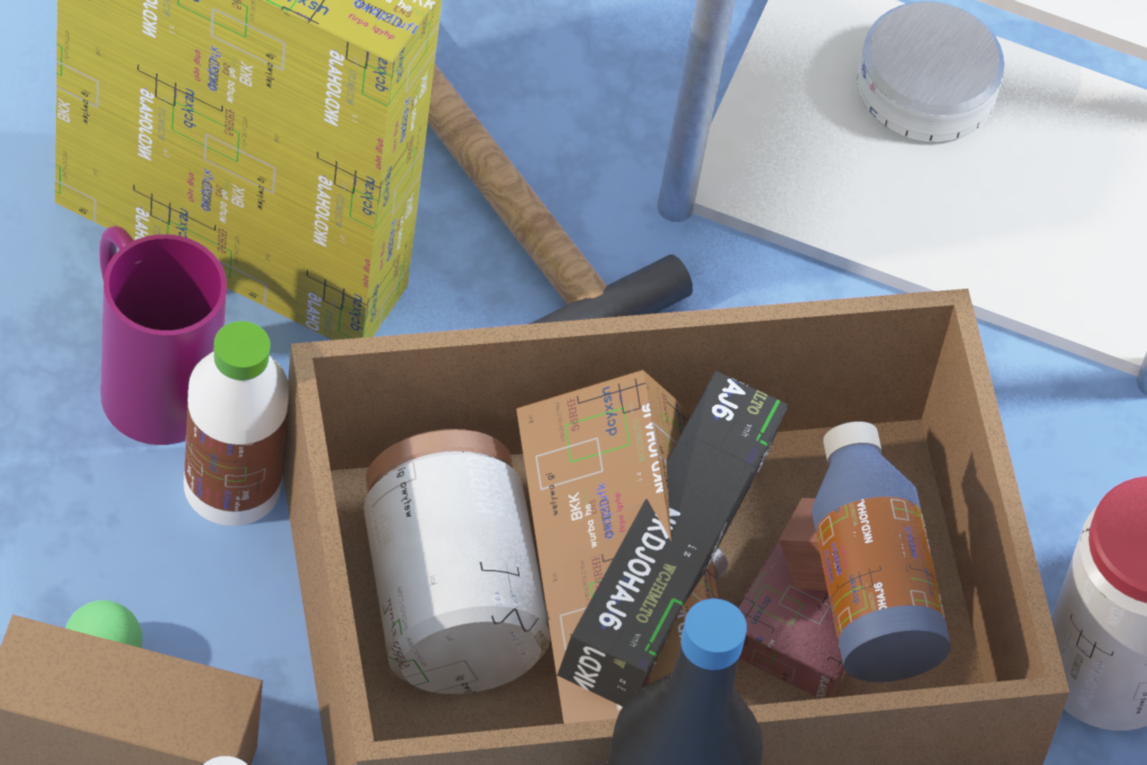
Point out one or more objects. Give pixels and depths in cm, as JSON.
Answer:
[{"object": "can", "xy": [930, 71], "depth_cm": 285.8}, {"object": "bottle", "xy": [236, 428], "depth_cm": 260.9}]

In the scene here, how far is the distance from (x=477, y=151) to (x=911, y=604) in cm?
44.0

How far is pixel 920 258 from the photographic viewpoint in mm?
2825

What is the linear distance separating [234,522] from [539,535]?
0.19m

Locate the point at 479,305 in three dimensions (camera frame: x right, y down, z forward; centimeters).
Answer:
(-5.4, -4.4, 278.9)

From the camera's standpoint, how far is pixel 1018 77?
290.6cm

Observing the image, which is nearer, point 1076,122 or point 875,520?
point 875,520

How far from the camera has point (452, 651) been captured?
2.60m

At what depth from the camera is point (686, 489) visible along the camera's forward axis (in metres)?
2.60

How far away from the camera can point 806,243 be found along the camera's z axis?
2823mm

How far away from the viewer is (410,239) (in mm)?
2746

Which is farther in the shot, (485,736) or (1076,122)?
(1076,122)

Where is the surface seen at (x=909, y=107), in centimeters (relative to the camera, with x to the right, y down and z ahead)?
(19.8, -16.2, 284.6)

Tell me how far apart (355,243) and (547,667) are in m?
0.26

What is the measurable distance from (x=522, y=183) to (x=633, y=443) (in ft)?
0.85

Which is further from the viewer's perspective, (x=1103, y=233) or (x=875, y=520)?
(x=1103, y=233)

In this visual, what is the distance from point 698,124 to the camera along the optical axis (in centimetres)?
275.6

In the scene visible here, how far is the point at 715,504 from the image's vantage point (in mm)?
2601
